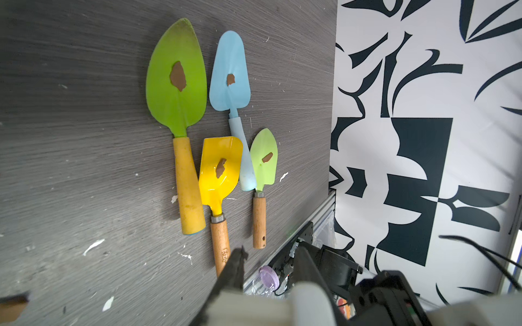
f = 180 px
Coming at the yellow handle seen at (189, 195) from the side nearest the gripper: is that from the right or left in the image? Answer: right
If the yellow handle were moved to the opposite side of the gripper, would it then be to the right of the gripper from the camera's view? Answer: yes
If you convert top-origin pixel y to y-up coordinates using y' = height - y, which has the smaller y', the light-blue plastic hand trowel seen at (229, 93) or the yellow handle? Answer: the yellow handle
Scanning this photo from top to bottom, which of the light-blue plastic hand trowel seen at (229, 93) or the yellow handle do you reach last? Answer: the yellow handle
